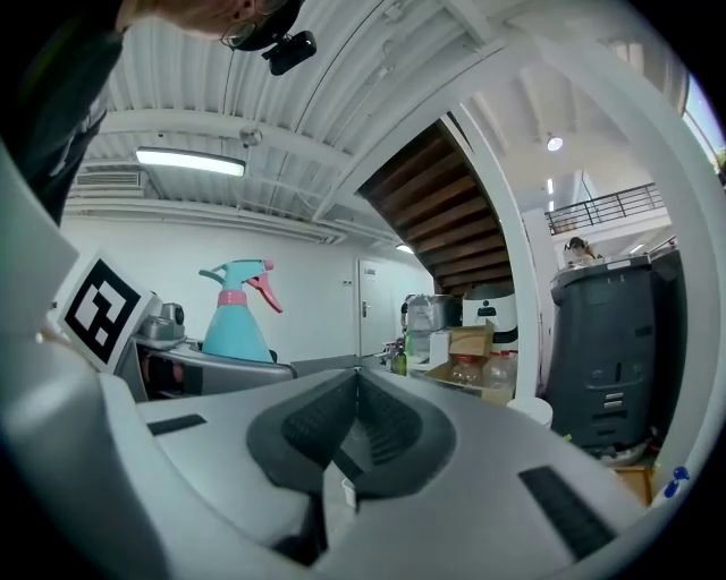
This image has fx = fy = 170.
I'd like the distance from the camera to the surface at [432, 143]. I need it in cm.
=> 127
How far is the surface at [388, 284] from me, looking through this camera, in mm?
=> 3954
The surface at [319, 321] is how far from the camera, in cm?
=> 288
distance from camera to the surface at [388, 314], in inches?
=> 150
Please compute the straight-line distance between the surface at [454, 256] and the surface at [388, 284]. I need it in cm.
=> 188
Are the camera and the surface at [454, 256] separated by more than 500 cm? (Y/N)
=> N
